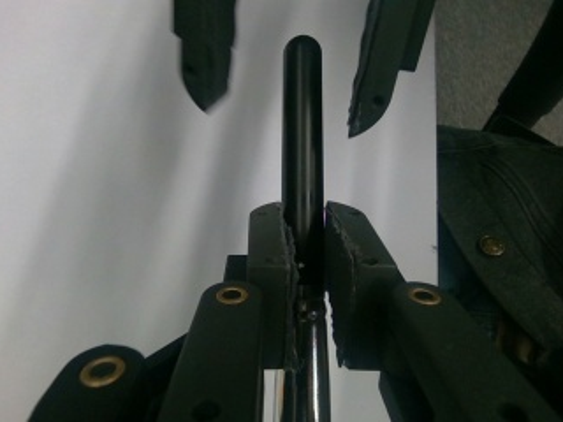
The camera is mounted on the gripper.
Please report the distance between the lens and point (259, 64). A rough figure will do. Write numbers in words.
Twenty-three centimetres.

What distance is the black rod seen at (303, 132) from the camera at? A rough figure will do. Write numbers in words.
Nine centimetres.

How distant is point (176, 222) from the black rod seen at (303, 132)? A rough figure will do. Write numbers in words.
Twelve centimetres.

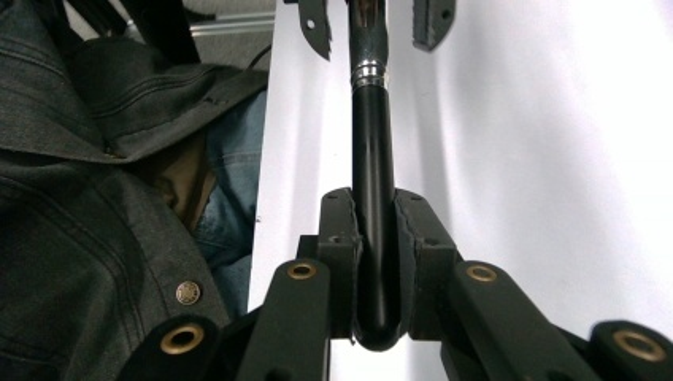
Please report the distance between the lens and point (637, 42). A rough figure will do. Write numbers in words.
Twenty-one centimetres.

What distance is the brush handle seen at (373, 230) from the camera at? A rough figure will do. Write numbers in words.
Nine centimetres.

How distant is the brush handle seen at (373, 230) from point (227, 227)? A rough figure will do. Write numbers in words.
Twenty-three centimetres.

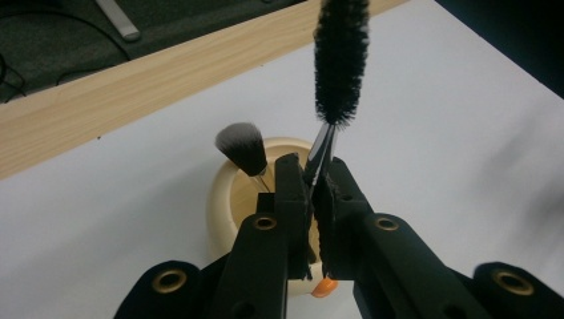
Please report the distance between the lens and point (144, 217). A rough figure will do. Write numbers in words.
Twenty-five centimetres.

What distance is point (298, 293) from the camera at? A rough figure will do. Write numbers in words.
Sixteen centimetres.

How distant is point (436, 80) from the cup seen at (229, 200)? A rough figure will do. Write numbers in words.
Thirty-eight centimetres.

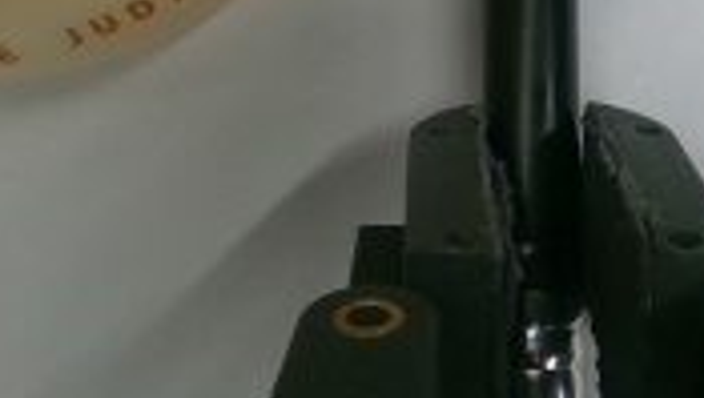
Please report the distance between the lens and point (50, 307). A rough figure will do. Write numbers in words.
Twelve centimetres.

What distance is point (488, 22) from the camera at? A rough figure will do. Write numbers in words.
Nine centimetres.

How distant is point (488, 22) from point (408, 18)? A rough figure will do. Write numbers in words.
Three centimetres.

